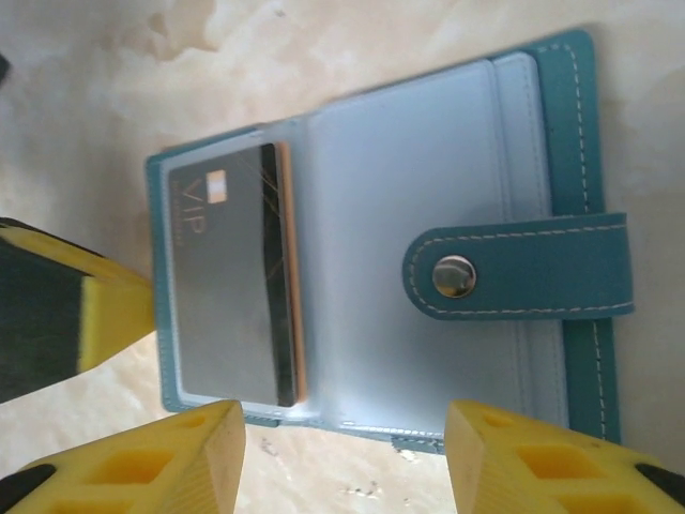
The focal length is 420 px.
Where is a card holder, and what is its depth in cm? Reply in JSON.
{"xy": [428, 193], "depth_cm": 11.0}
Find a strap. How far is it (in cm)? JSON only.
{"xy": [535, 268], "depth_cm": 9.3}
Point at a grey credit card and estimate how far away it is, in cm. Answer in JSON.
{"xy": [225, 278], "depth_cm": 14.7}
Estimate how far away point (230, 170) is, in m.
0.143
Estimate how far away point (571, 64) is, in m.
0.097
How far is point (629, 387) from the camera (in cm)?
9.7
